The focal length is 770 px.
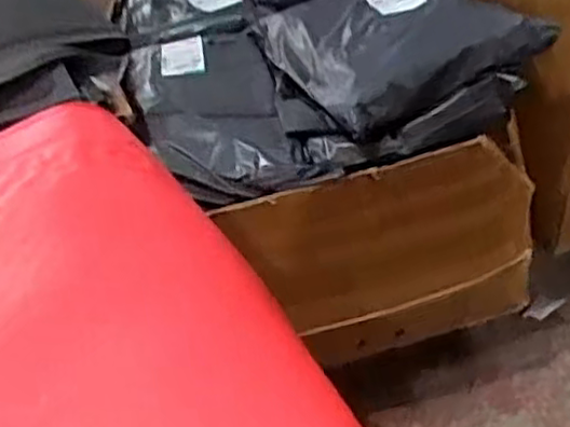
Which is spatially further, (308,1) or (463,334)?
(463,334)

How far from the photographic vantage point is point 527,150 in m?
1.271

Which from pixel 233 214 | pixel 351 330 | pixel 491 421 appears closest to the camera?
pixel 233 214

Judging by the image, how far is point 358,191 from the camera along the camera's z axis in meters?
1.136

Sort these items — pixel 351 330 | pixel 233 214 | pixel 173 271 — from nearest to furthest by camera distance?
1. pixel 173 271
2. pixel 233 214
3. pixel 351 330

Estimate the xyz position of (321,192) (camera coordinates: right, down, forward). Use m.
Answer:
(0.052, -0.031, 1.119)

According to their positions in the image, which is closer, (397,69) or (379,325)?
(397,69)

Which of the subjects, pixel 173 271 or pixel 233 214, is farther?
pixel 233 214

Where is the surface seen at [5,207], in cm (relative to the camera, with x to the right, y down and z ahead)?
(-27.7, -0.6, 75.3)

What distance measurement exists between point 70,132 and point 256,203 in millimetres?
328

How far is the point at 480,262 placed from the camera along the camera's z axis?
4.272 feet

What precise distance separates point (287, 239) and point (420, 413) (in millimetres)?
570

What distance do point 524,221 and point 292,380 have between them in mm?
751

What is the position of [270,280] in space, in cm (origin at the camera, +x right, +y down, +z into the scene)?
(-2.3, 10.5, 119.9)

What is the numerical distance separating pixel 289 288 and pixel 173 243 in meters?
0.502

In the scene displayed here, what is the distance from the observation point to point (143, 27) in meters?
1.430

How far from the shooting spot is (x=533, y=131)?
1237 millimetres

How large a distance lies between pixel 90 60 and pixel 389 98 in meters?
0.445

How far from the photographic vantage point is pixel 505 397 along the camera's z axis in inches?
60.91

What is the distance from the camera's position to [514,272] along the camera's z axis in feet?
4.412

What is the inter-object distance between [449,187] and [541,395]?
1.975 feet

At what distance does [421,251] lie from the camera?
124.4 centimetres

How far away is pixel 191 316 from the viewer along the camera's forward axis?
0.684 m
